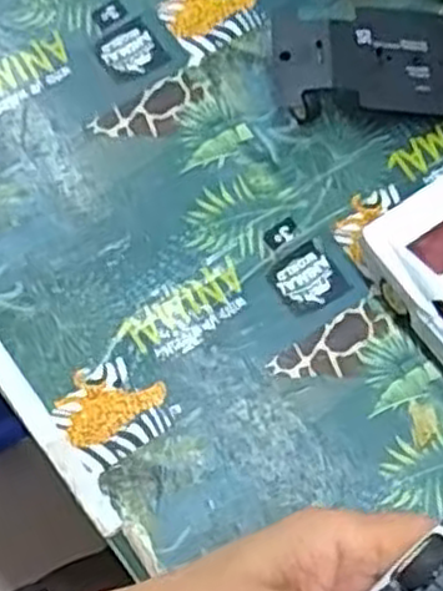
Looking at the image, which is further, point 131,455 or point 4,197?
point 4,197

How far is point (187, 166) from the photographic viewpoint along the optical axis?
402 mm

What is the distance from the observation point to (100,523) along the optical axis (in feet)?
1.096

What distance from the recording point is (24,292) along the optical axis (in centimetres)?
38.0

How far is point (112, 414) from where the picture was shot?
0.354 meters

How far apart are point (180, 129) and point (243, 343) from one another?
10.9cm

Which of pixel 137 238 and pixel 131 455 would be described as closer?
pixel 131 455

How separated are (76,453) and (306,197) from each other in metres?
0.152

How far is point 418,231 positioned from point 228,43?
14.0 cm

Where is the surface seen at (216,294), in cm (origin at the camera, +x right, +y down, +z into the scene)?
(-0.2, 0.1, 37.6)

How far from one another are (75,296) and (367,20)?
17.7 cm

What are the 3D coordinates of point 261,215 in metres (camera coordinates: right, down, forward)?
(0.018, -0.035, 0.390)

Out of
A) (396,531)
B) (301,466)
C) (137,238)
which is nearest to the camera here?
(396,531)

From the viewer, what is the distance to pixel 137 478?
13.53 inches

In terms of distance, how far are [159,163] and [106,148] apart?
2.4cm

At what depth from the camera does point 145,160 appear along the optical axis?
406mm

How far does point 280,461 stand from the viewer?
34.3cm

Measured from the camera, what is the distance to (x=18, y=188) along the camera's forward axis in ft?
1.318

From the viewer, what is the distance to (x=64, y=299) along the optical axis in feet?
1.244

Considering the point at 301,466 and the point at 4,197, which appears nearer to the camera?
the point at 301,466

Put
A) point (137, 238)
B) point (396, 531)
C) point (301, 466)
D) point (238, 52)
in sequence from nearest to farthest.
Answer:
point (396, 531) → point (301, 466) → point (137, 238) → point (238, 52)

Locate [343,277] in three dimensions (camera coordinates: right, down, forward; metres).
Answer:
(0.054, -0.007, 0.376)

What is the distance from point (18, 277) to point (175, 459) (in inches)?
4.19
